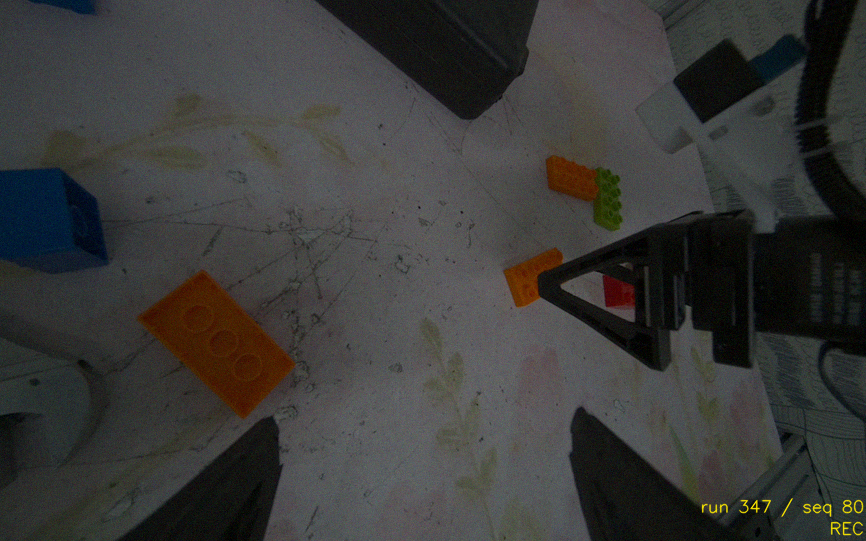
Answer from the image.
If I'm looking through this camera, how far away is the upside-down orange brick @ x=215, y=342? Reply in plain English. The depth at the upside-down orange brick @ x=215, y=342 is 14.5 cm.
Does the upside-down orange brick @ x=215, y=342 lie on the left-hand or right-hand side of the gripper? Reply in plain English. Measured against the claw, the upside-down orange brick @ x=215, y=342 lies left.
